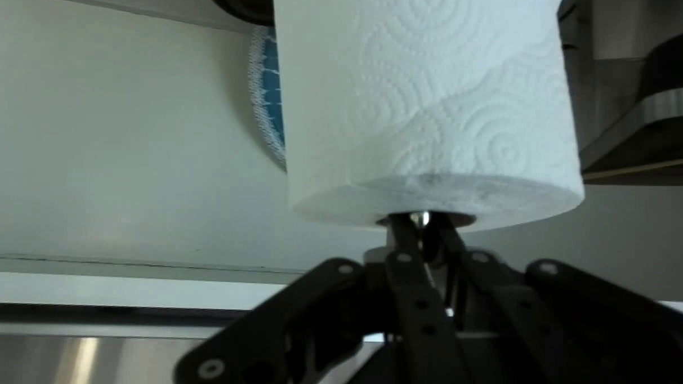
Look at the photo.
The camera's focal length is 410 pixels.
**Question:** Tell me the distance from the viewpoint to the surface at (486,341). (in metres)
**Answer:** Around 0.094 m.

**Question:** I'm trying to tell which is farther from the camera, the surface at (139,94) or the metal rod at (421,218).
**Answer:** The surface at (139,94).

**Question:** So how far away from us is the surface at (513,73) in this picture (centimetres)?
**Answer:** Around 13.7 cm.

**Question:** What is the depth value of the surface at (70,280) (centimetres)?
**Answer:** Around 56.8 cm.

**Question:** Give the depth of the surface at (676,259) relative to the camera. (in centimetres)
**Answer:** Around 82.2 cm.

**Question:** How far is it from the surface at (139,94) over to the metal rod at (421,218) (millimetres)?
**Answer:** Around 617 mm.

